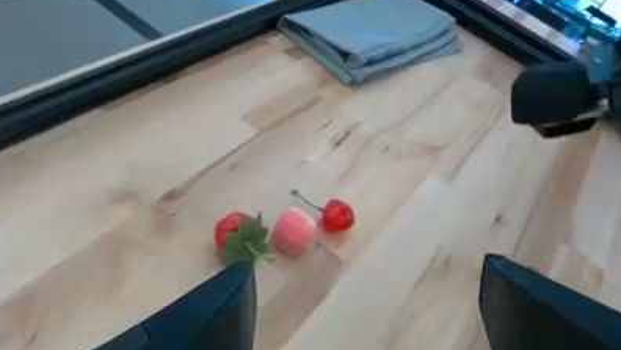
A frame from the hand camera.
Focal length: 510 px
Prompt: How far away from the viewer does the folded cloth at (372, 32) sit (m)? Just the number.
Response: 0.58

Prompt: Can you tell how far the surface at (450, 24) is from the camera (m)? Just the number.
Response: 0.67

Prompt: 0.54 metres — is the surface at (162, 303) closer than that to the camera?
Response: yes

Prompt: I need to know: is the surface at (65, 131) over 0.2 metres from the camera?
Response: yes

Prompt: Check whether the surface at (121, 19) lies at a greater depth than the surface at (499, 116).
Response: yes

